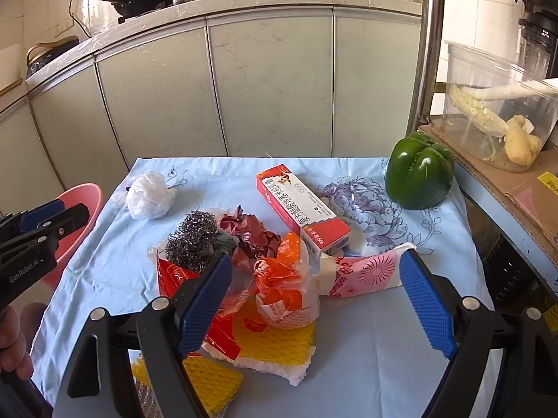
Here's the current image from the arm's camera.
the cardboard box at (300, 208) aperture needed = 4.6 centimetres.
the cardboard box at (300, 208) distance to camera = 26.6 centimetres.
